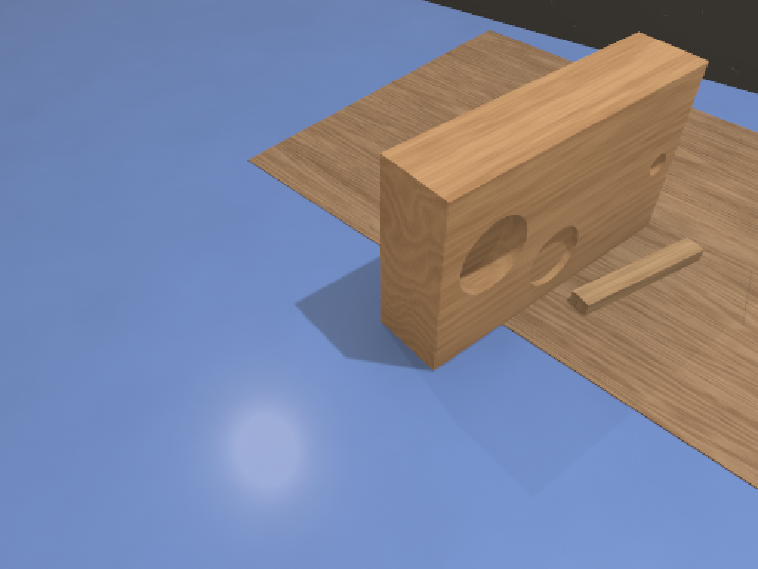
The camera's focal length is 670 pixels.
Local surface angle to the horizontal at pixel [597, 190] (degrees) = 90
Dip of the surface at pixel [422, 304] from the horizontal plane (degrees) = 90
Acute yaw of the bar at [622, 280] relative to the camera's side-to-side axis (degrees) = 29
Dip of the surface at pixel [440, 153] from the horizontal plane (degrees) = 0
